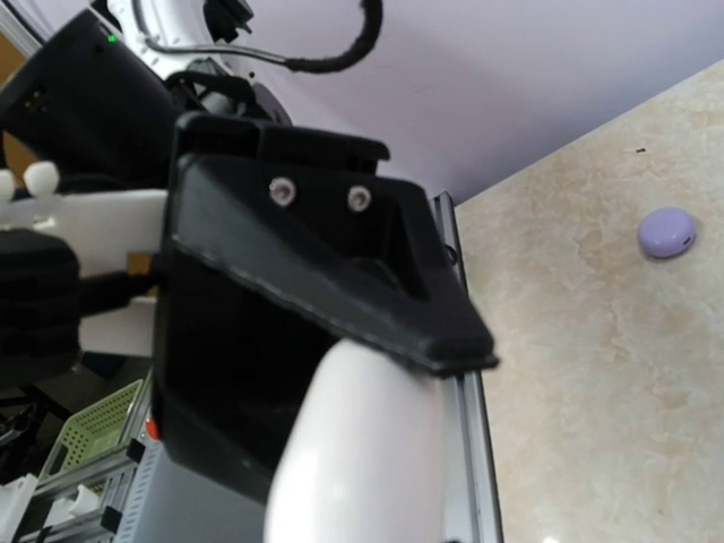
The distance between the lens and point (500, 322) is 52.8cm.
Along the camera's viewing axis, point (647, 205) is 50.7cm out.
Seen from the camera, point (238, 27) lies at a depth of 46.5cm.
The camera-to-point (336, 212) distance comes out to 14.0cm.
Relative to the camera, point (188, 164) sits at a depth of 13.0cm.
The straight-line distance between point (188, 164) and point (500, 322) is 44.0cm.
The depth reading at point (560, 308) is 49.2cm.
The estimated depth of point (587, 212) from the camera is 55.6cm.
